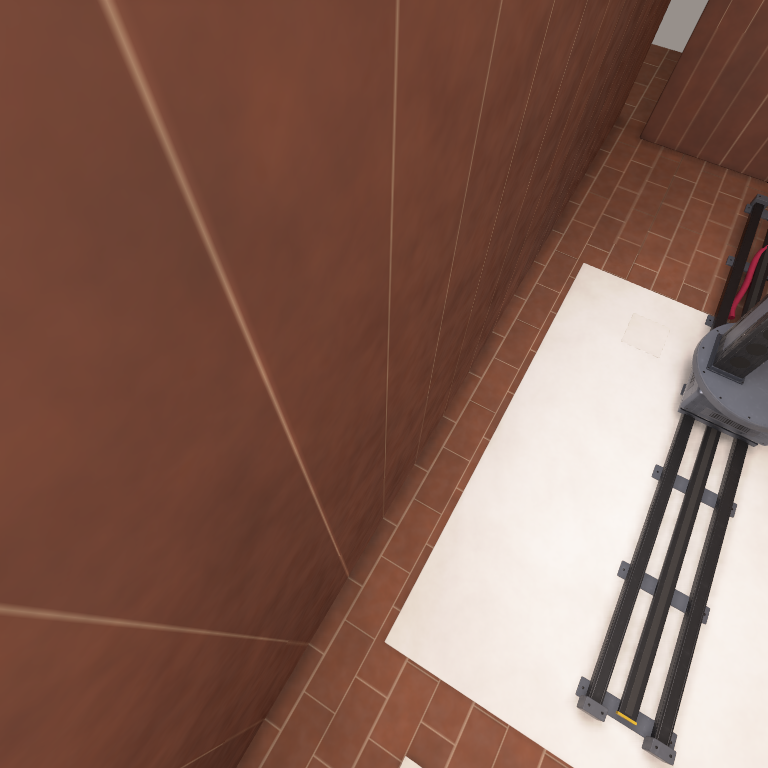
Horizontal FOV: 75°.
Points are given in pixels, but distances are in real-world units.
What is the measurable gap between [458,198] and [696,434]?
1750 mm

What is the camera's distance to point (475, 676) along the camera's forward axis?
1.614 metres

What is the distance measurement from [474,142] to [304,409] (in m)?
0.451

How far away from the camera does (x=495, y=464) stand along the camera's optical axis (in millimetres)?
1949

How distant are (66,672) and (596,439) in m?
1.938

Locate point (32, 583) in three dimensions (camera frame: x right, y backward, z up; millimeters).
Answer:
(-226, -323, -128)

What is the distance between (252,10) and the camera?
0.876 ft

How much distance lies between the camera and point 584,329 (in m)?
2.250

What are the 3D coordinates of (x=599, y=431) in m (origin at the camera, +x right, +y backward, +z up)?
(0.865, -2.018, -0.191)

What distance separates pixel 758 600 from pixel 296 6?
2.185m

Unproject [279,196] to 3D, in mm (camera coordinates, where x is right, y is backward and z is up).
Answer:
(-76, -365, 136)

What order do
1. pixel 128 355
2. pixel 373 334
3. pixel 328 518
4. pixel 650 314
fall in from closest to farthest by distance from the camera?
pixel 128 355 < pixel 373 334 < pixel 328 518 < pixel 650 314

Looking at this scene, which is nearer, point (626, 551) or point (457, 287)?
point (457, 287)

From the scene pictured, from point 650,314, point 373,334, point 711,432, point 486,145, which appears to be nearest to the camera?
point 373,334

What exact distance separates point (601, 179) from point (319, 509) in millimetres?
2588

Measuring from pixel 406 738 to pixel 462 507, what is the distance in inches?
29.24

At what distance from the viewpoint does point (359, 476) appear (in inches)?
43.41

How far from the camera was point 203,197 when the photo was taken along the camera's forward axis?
0.980ft

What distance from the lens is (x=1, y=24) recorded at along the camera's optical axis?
17.5 cm

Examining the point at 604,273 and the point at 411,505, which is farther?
the point at 604,273

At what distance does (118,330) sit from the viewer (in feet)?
0.945

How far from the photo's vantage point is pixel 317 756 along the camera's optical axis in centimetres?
151.8

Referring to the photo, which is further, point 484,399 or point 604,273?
point 604,273
